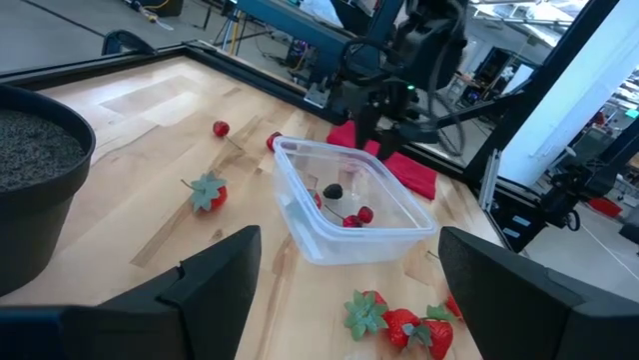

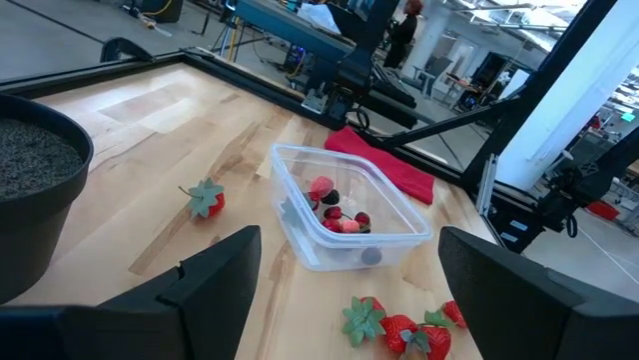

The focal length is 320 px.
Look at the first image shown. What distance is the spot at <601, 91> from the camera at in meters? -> 3.35 m
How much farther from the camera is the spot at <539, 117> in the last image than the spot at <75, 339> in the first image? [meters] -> 3.54 m
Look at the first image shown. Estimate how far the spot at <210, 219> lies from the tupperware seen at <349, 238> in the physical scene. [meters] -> 0.14 m
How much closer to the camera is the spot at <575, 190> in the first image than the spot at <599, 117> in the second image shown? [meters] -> 2.86 m
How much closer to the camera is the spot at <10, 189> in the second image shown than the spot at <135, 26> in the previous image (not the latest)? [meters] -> 3.04 m
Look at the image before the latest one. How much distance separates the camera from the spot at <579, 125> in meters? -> 3.50 m
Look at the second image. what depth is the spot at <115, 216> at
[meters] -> 0.29 m
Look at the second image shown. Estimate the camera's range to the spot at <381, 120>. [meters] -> 0.98 m
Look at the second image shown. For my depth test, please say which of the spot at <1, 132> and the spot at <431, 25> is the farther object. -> the spot at <431, 25>
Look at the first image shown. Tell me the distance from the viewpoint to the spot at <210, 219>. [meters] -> 0.33 m
